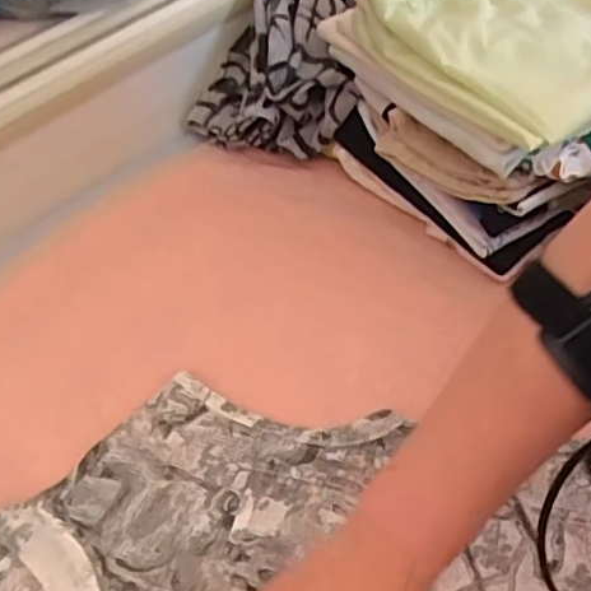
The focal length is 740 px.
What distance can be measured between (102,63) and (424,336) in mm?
316

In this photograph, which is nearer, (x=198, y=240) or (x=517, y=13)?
(x=517, y=13)

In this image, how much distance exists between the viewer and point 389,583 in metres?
0.332

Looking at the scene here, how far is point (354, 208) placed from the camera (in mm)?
626

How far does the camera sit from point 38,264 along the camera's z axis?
55.3cm

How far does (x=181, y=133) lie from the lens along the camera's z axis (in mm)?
647

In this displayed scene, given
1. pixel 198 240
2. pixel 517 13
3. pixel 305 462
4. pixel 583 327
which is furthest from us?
pixel 198 240

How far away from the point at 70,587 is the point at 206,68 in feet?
1.383

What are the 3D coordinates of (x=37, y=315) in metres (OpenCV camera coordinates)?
(-0.183, 0.014, 0.539)

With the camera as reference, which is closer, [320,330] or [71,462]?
[71,462]

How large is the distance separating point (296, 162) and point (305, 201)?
0.128 ft

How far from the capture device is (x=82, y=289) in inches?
21.81

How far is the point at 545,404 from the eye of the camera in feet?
0.992

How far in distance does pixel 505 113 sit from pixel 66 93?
1.002 feet

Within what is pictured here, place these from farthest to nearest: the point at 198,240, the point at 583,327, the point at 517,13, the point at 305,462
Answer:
the point at 198,240
the point at 517,13
the point at 305,462
the point at 583,327

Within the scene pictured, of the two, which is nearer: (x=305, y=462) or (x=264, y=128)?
(x=305, y=462)

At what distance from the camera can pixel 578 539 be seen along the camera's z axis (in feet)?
1.478

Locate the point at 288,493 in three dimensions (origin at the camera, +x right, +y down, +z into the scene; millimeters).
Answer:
(-4, 126, 471)

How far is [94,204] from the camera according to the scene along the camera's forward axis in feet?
1.902

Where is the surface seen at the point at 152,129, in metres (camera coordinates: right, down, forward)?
(-0.117, -0.137, 0.617)

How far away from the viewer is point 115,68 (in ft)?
1.851

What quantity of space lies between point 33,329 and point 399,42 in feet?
1.076

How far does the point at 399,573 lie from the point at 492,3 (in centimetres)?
41.5
